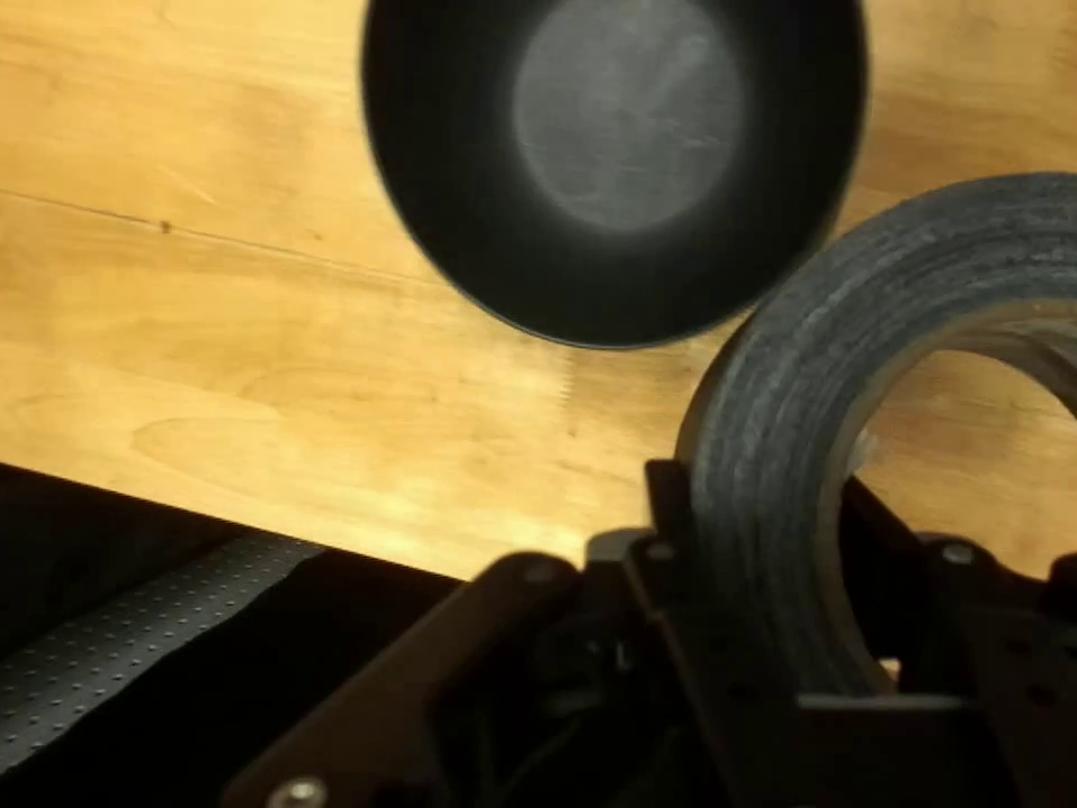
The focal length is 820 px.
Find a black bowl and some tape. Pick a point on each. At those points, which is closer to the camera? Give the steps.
Black bowl: pixel (614, 136), depth ≈ 33.7 cm
Tape: pixel (1067, 273), depth ≈ 14.0 cm
Depths: 14.0 < 33.7
Closer to the camera: tape
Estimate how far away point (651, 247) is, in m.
0.343
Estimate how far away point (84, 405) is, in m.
0.436
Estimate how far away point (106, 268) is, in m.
0.405
